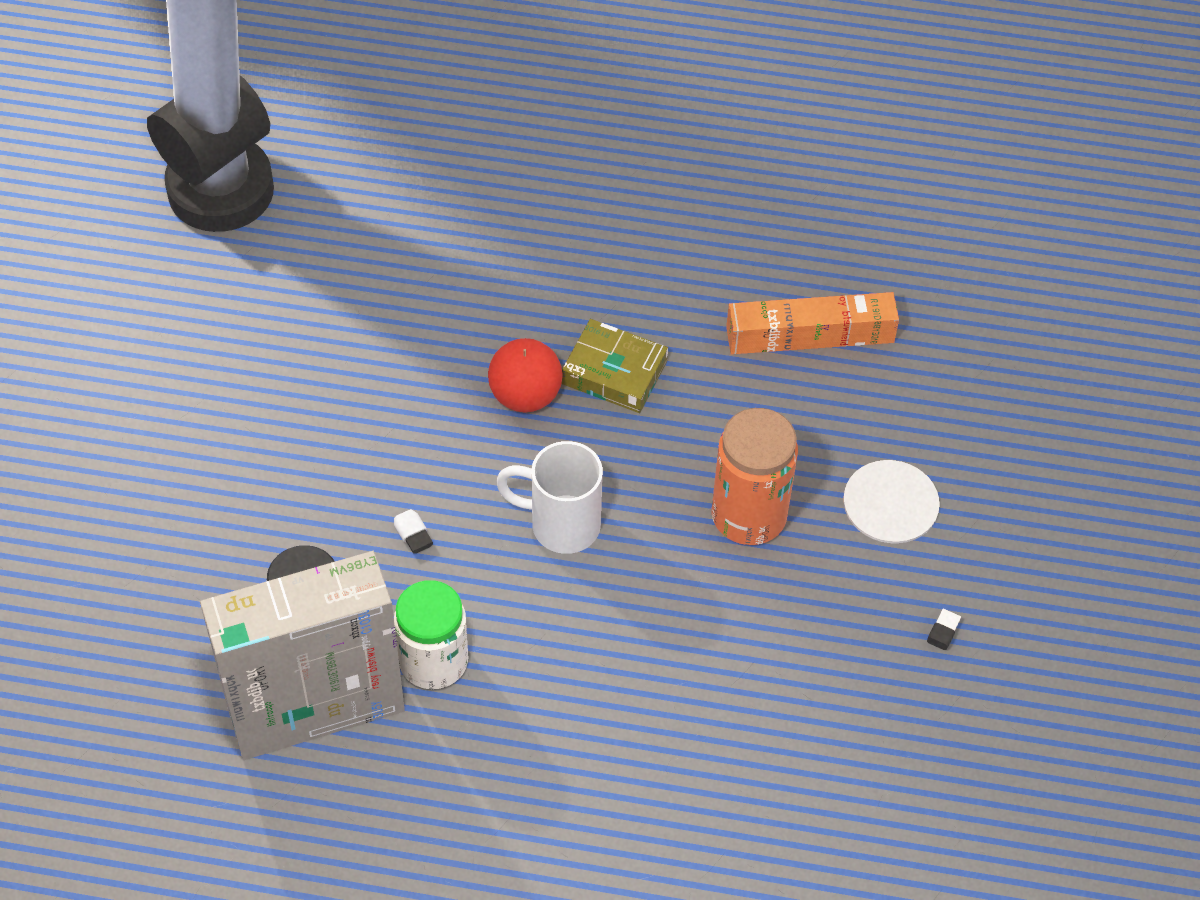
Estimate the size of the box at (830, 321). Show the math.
Physical span: about 18.0 cm
Endpoints: (727, 329), (898, 317)
Span in pixels = sqrt((898 - 727)^2 + (329 - 317)^2) = 171 px
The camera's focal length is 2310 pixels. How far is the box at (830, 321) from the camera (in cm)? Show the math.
Distance from the camera = focal length * physical span / span in pixels = 2310 * 18.0 / 171 = 243.2 cm
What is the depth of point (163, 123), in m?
2.40
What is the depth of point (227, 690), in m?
2.05
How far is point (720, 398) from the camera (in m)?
2.41
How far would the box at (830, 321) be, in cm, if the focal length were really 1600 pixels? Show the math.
Distance from the camera = focal length * physical span / span in pixels = 1600 * 18.0 / 171 = 168.4 cm
